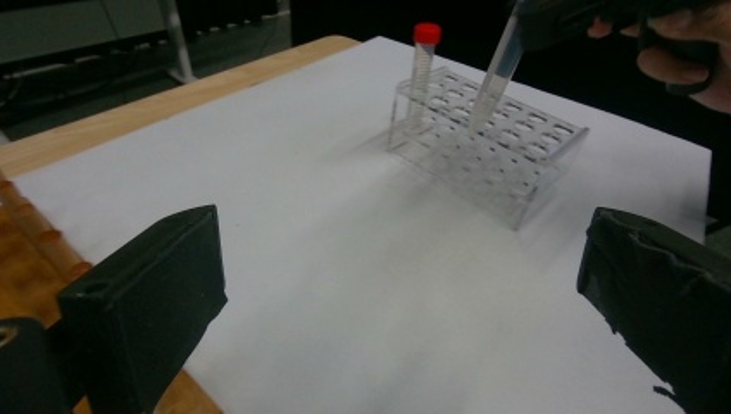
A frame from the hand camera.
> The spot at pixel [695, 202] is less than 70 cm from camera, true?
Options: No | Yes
Yes
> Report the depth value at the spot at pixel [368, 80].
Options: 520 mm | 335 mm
520 mm
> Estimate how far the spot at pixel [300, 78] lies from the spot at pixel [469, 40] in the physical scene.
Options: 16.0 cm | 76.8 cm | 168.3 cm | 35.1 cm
76.8 cm
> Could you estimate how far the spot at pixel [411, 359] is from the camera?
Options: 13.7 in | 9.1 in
9.1 in
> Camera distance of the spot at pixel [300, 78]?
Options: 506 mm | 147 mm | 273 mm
506 mm
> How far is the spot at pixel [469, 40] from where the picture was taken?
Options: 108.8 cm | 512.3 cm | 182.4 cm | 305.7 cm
108.8 cm
